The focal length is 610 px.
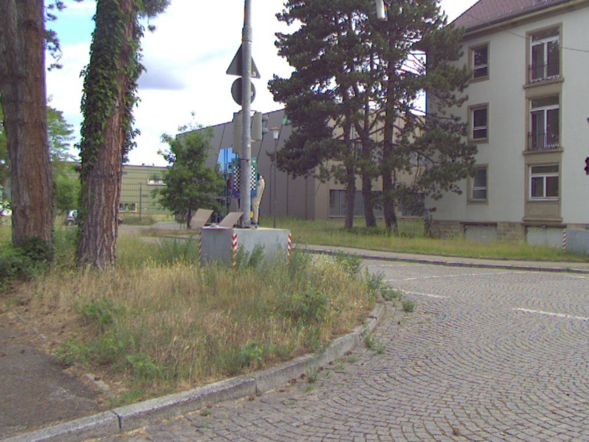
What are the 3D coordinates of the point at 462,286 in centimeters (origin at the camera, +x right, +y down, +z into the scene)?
(327, 122, 1200)

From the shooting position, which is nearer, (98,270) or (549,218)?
(98,270)

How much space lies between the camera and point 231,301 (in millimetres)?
8068

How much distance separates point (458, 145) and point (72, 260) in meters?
26.9

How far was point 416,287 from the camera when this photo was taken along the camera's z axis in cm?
1187

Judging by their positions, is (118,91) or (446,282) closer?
(118,91)

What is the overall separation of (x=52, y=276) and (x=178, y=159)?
107ft

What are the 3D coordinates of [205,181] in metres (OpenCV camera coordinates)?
(-5.75, -2.45, 39.18)

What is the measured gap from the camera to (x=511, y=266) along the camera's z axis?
1689 centimetres

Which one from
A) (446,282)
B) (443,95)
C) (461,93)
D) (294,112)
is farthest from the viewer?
(443,95)

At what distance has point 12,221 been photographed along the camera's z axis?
34.7ft

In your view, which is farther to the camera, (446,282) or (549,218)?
(549,218)

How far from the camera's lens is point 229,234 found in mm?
11819

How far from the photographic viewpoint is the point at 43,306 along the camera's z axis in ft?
25.6

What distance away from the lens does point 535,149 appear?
109 ft

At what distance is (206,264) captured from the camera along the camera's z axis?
36.0 feet

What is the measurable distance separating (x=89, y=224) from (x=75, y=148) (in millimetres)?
1305

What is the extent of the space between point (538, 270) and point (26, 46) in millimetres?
12548

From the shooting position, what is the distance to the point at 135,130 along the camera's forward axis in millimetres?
10927

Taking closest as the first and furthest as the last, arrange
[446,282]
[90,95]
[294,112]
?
[90,95] < [446,282] < [294,112]

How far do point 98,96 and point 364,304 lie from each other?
5.52 meters

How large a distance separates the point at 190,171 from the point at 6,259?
3015cm

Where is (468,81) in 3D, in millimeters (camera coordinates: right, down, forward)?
(10426, -8063, 36713)
